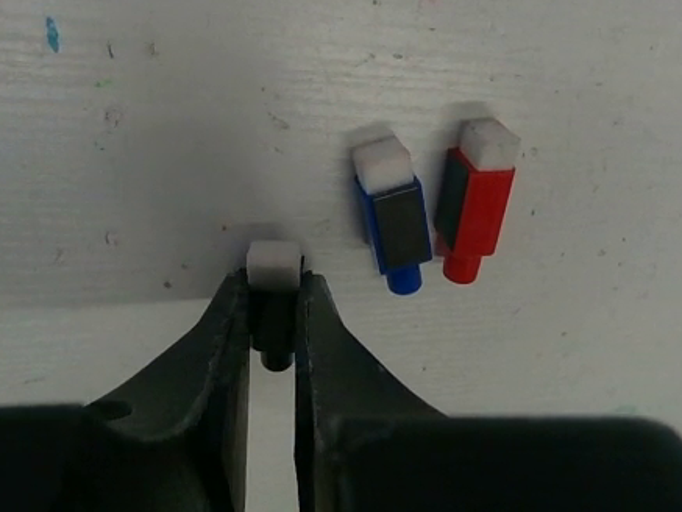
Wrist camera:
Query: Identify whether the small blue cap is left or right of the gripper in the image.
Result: right
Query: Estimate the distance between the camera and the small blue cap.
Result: 14.9 cm
